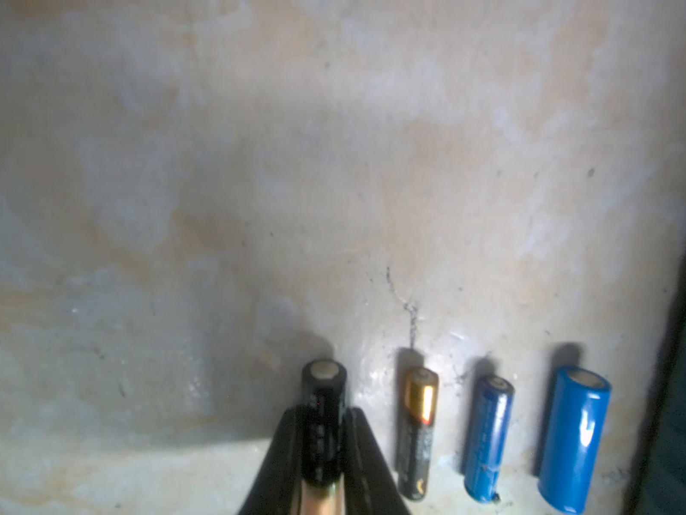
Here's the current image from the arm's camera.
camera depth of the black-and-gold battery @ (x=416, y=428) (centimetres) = 9.3
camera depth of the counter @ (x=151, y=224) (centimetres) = 7.7
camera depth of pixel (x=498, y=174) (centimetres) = 8.9
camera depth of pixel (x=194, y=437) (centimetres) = 9.1
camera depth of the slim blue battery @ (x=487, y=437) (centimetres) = 9.9
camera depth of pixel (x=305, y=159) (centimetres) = 7.9
